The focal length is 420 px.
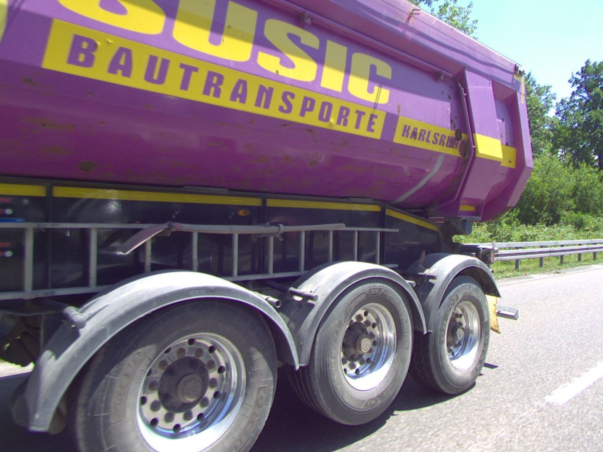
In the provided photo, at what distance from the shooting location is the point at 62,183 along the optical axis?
1846 mm

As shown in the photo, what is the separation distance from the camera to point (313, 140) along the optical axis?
2.76 m

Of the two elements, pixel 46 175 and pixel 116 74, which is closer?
pixel 116 74

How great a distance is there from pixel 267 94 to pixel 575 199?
34768 millimetres

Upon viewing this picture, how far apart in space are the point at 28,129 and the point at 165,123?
59 centimetres

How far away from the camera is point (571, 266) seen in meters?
14.7

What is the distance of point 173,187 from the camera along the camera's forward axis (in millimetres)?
2540

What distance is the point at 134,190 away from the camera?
7.71 feet

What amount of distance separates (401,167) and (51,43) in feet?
8.40

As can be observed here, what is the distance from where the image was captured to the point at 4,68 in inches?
66.4

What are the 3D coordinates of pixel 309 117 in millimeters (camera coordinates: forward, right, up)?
(2663, 53, 664)

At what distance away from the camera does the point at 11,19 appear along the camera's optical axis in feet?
5.44

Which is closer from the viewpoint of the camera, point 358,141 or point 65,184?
point 65,184

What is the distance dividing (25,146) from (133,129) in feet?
1.55

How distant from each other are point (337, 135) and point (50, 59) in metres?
1.68

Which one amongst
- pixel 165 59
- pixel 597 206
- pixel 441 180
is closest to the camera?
pixel 165 59

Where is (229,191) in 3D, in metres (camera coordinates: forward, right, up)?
(2.76, -0.47, 0.22)

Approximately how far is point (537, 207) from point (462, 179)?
29.9 meters

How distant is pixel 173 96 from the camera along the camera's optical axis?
2102 millimetres

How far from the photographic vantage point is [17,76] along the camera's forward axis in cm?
172

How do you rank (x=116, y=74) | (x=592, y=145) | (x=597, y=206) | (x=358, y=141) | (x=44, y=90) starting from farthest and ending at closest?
(x=592, y=145) → (x=597, y=206) → (x=358, y=141) → (x=116, y=74) → (x=44, y=90)

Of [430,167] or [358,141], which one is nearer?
[358,141]

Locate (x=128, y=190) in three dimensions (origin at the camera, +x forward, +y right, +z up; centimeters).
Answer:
(233, -94, 19)
